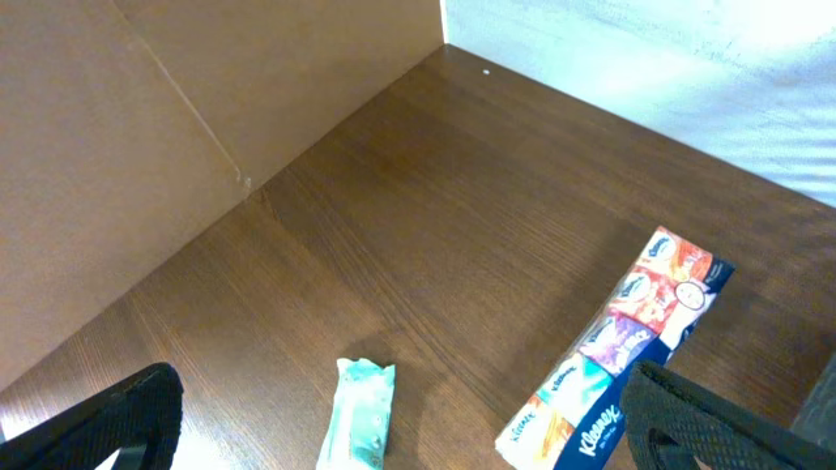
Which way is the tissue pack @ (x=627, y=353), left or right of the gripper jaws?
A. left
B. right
B.
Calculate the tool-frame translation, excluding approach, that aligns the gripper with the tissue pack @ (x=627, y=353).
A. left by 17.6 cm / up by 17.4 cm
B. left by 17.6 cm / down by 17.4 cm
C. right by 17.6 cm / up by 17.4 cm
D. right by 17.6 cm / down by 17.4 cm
D.
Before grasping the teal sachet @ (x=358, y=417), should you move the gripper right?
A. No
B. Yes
A.
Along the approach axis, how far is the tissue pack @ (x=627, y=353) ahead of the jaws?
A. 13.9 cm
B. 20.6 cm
B.
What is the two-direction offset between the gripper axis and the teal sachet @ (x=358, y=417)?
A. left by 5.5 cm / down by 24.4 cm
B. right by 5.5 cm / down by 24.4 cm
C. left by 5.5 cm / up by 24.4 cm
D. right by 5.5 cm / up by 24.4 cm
A.
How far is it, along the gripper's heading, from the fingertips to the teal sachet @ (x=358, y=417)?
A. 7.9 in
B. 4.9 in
A.
